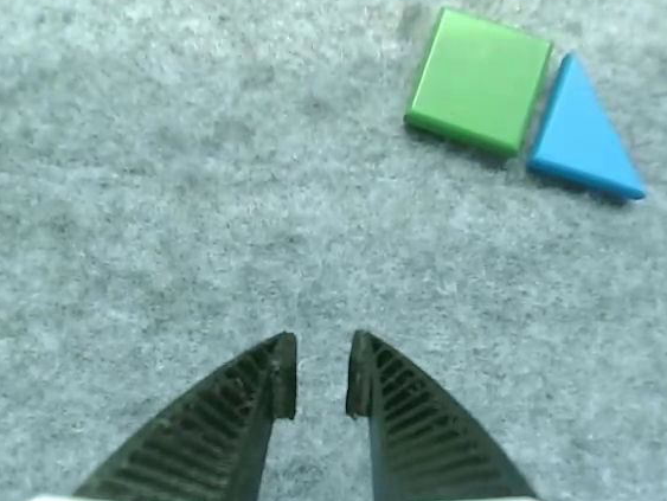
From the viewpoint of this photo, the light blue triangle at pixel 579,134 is 16.2 centimeters away.
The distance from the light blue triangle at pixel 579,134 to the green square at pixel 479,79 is 3.5 centimeters.
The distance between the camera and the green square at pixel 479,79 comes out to 16.0 centimeters.
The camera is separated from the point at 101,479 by 8.3 centimeters.
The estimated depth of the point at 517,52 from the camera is 16.1 centimeters.
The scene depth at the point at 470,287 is 16.2 centimeters.
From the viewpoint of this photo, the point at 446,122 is 15.9 centimeters away.
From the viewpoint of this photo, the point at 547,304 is 16.1 centimeters away.
